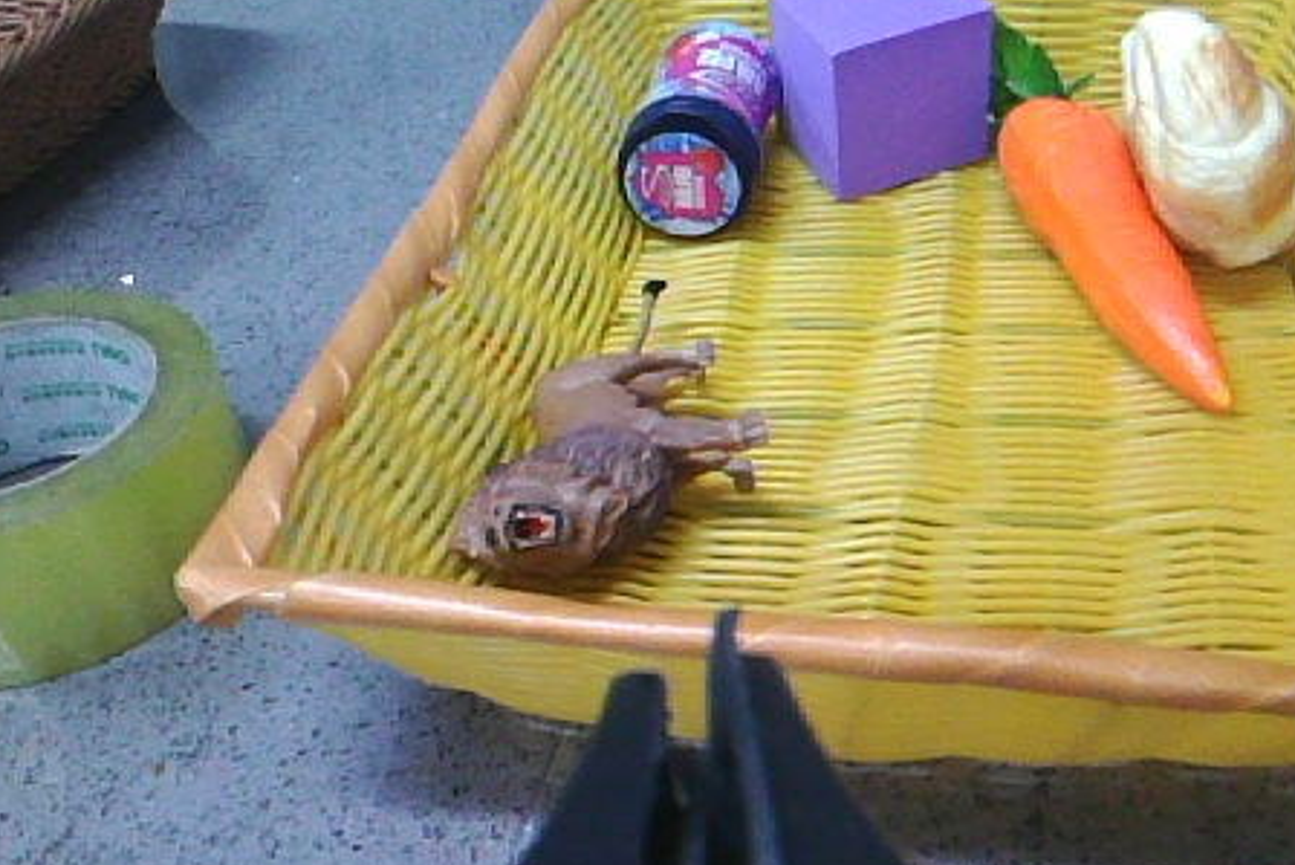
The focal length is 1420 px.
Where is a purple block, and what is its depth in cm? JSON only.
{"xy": [885, 30], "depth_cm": 47.7}
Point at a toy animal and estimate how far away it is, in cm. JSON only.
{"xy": [599, 478], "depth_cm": 33.9}
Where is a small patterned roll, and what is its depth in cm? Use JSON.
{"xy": [703, 131], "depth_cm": 46.7}
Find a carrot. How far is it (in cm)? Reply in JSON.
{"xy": [1117, 247], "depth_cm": 42.8}
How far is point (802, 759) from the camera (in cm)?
9.5
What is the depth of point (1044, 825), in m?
0.310
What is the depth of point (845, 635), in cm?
26.3
